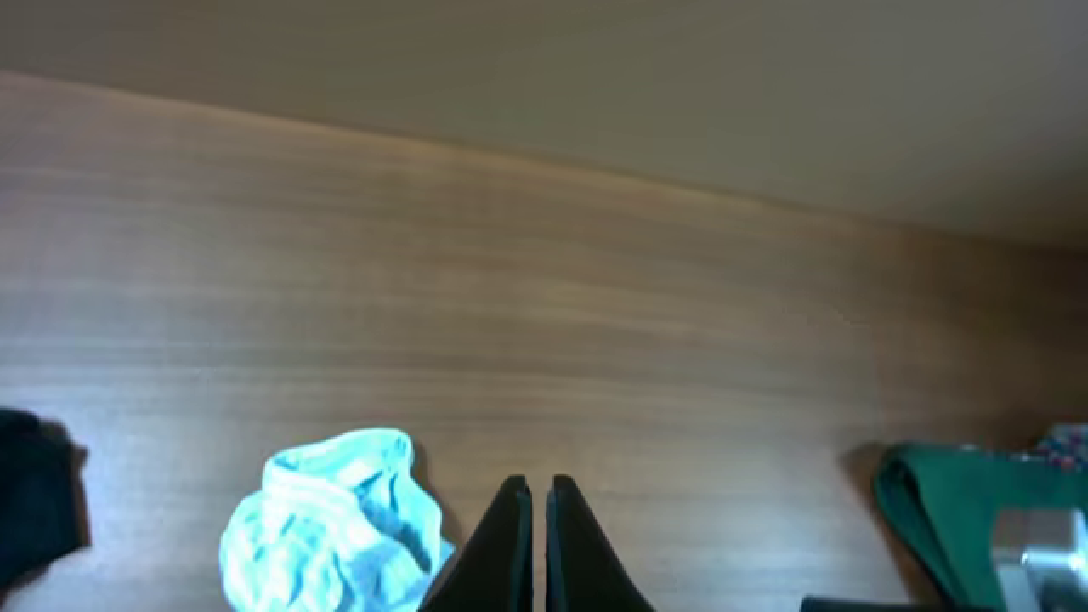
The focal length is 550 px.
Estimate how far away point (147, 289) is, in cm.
41.6
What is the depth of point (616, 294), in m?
0.524
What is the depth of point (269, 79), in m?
0.471
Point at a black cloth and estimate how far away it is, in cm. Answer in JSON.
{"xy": [39, 515], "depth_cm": 32.9}
